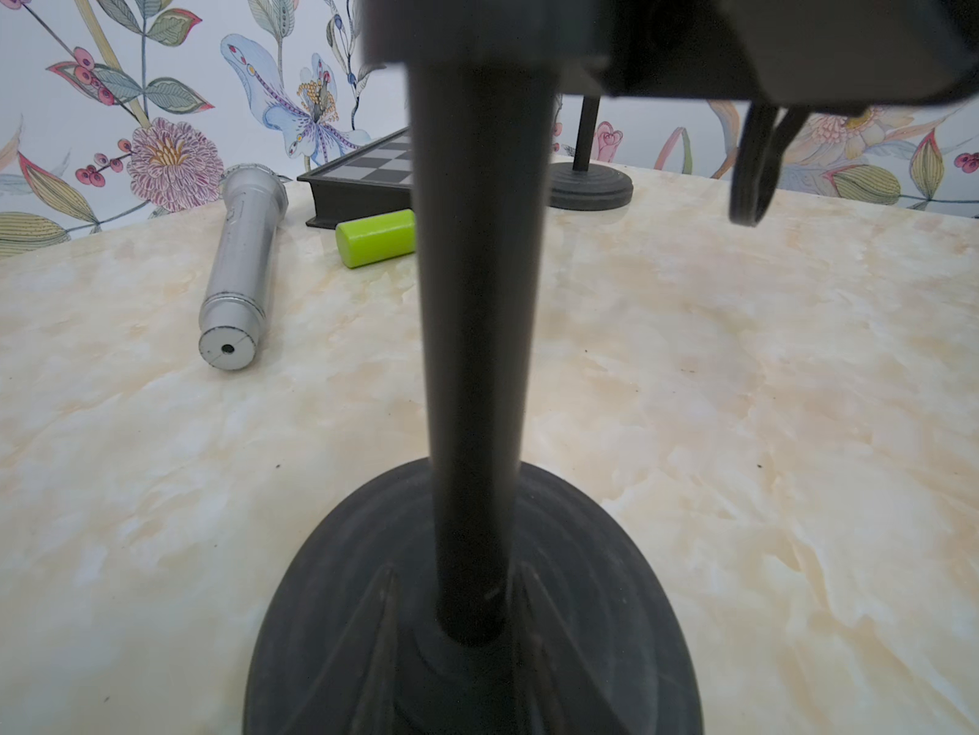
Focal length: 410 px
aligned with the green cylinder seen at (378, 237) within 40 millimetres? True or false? false
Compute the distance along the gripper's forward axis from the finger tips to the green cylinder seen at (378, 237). Along the tool axis, the green cylinder seen at (378, 237) sits beyond the tool tip by 244 millimetres.
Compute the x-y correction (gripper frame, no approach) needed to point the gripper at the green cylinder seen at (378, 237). The in-plane displacement from the gripper axis to the green cylinder seen at (378, 237) amounts to 57 millimetres to the left and 26 millimetres up.
